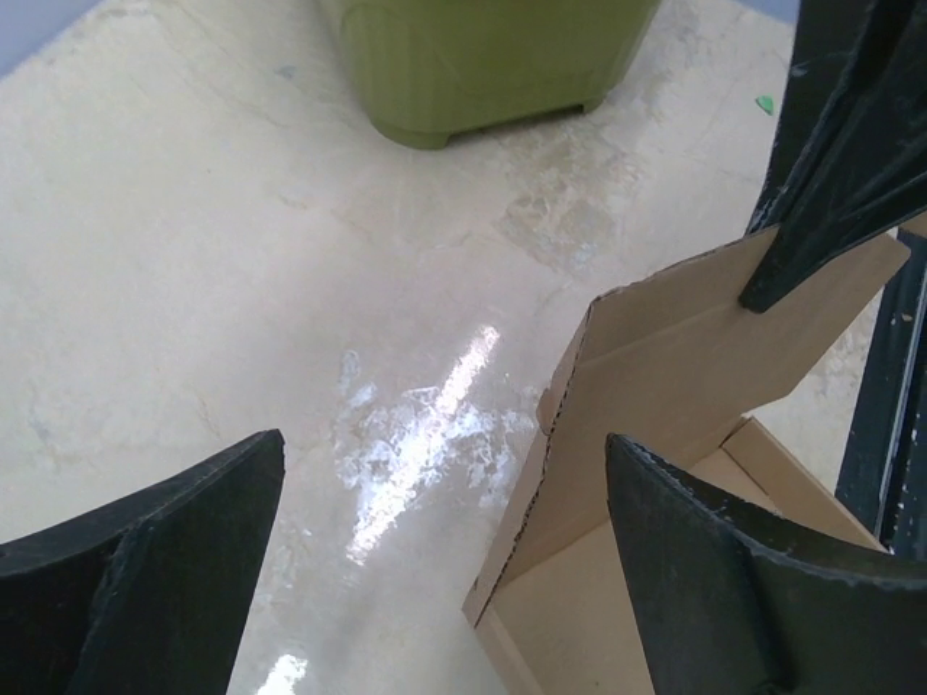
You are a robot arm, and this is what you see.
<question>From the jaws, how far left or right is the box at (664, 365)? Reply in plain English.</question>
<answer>To be in line with the box at (664, 365), the fingertips should slide 7.0 centimetres to the right.</answer>
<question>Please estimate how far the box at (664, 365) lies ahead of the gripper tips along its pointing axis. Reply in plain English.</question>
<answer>Counting only the direction the gripper points, the box at (664, 365) is ahead of the jaw tips by 3.7 centimetres.</answer>
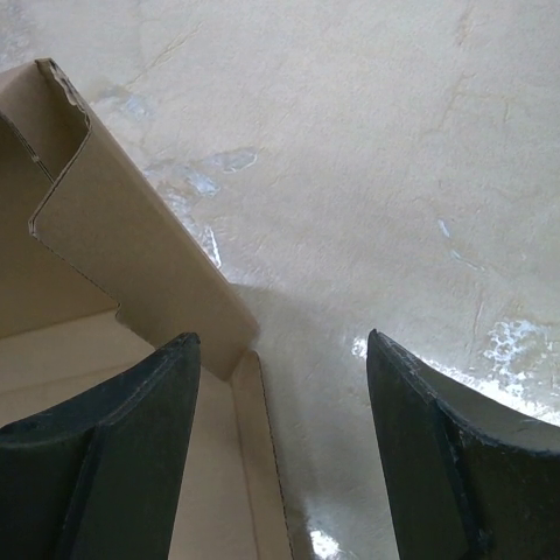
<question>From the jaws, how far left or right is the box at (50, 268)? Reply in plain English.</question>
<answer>To be in line with the box at (50, 268), the fingertips should slide 9.8 centimetres to the left.</answer>
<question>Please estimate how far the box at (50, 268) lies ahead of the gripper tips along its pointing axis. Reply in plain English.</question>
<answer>Counting only the direction the gripper points, the box at (50, 268) is ahead of the jaw tips by 4.8 centimetres.</answer>
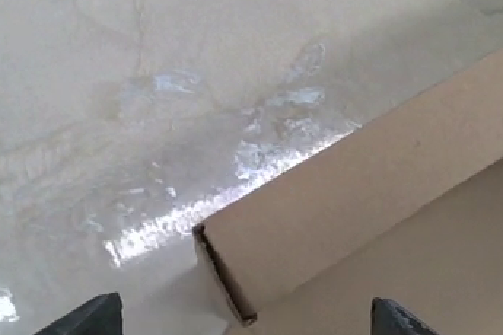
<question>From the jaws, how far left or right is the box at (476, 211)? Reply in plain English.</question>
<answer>To be in line with the box at (476, 211), the fingertips should slide 12.5 centimetres to the right.</answer>
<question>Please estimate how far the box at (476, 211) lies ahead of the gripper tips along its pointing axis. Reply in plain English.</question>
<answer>Counting only the direction the gripper points, the box at (476, 211) is ahead of the jaw tips by 13.9 centimetres.</answer>
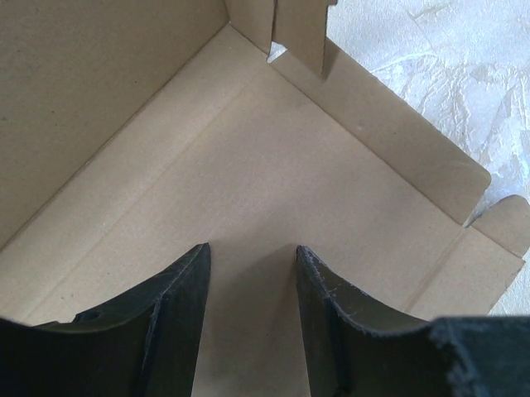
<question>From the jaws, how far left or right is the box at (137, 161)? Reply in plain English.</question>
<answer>To be in line with the box at (137, 161), the fingertips should slide 5.6 centimetres to the left.</answer>
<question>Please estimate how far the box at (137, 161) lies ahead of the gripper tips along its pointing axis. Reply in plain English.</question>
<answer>Counting only the direction the gripper points, the box at (137, 161) is ahead of the jaw tips by 3.8 centimetres.</answer>
